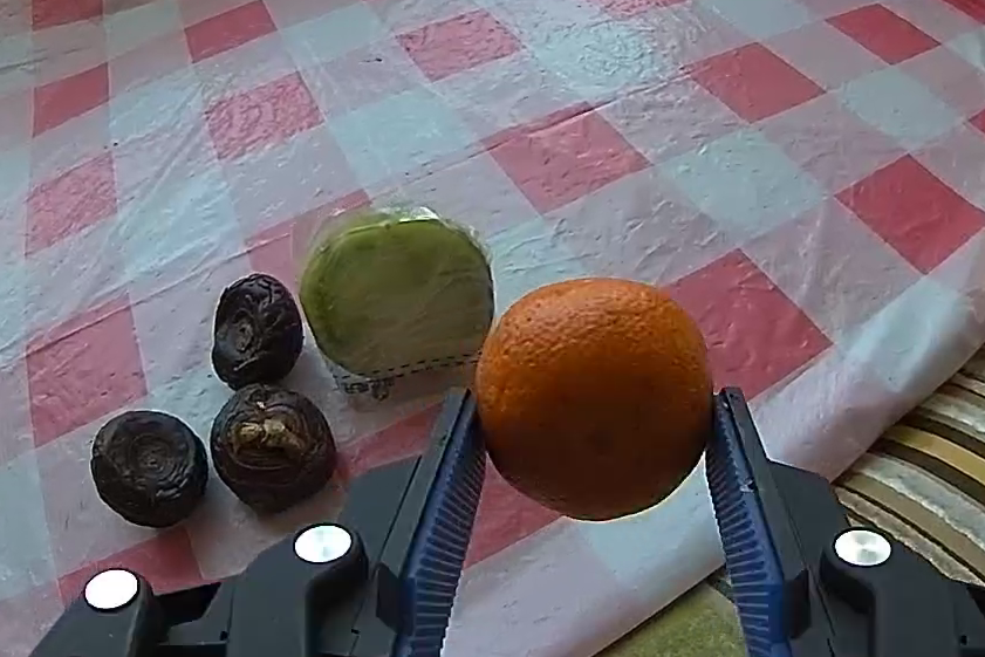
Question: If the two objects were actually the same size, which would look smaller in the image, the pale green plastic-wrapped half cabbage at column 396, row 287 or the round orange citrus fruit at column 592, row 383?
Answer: the pale green plastic-wrapped half cabbage

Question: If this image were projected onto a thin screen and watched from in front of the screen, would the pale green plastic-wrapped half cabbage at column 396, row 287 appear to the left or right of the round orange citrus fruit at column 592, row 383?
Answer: left

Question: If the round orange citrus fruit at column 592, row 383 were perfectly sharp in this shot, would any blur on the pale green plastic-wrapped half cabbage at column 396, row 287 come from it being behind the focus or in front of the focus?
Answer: behind the focus

